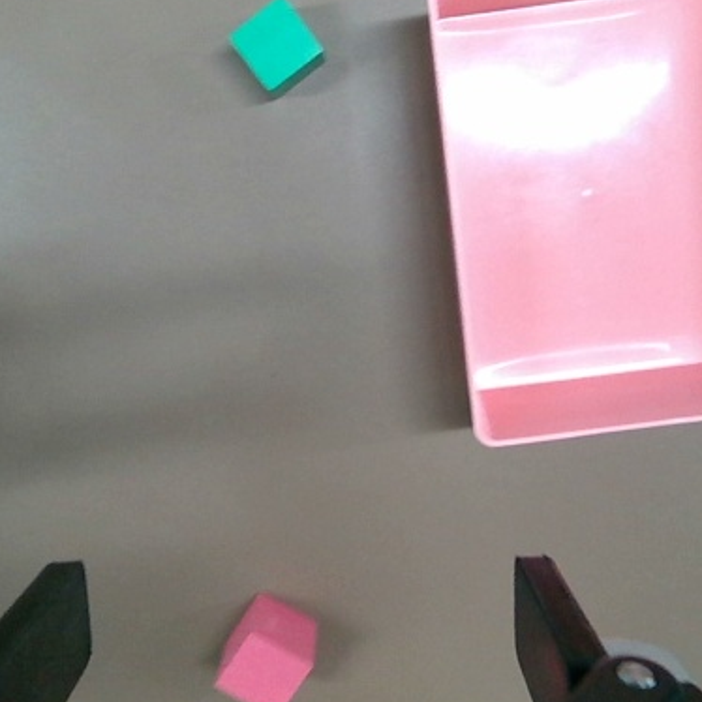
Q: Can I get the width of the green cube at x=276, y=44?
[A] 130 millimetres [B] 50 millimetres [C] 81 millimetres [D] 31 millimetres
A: [B] 50 millimetres
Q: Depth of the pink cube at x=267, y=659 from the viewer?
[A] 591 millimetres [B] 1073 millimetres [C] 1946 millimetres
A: [A] 591 millimetres
